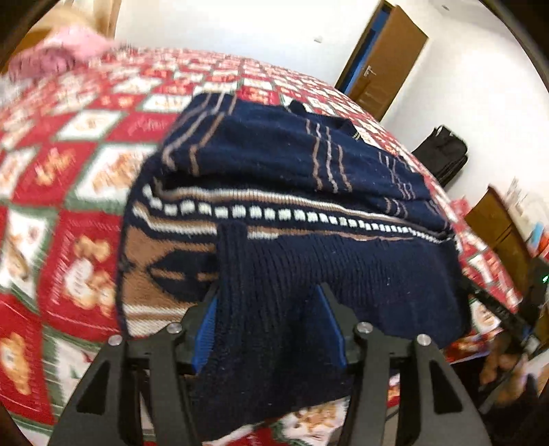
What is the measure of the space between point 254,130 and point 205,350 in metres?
0.185

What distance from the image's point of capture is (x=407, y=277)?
17.1cm

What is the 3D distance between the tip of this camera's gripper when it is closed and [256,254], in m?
0.023

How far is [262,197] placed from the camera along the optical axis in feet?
0.552

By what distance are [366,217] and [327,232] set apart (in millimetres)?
71

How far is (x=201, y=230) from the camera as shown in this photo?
0.452ft

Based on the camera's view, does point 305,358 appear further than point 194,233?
No

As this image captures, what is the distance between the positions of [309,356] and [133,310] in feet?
0.355

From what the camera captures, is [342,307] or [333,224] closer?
[342,307]

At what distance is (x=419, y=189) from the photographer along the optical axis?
30.0cm

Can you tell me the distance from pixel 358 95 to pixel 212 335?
2.705m

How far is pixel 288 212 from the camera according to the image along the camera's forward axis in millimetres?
169

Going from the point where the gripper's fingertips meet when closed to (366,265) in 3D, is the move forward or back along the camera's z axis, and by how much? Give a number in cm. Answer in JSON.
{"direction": "forward", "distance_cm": 2.9}

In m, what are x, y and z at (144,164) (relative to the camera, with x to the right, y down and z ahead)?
(-0.088, -0.049, 0.125)

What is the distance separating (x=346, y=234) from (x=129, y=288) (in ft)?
0.582

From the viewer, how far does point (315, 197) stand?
0.636 ft

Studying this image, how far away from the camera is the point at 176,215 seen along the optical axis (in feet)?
0.448

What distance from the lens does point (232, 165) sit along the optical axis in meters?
0.158

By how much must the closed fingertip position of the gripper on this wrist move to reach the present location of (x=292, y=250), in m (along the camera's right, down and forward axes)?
(0.016, -0.024, 0.009)

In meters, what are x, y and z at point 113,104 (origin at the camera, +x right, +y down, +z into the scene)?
(-0.247, -0.208, 0.217)

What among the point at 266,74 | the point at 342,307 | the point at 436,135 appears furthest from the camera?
the point at 436,135

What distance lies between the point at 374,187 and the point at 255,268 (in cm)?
18.5

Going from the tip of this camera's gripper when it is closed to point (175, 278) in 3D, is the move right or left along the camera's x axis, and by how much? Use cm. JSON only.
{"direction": "left", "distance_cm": 5.7}

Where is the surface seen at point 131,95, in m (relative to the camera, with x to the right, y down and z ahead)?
(-0.243, -0.247, 0.253)

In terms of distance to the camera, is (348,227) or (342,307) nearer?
(342,307)

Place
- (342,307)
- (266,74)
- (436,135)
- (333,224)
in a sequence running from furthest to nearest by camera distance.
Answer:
(436,135), (266,74), (333,224), (342,307)

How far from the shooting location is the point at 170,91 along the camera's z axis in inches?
11.94
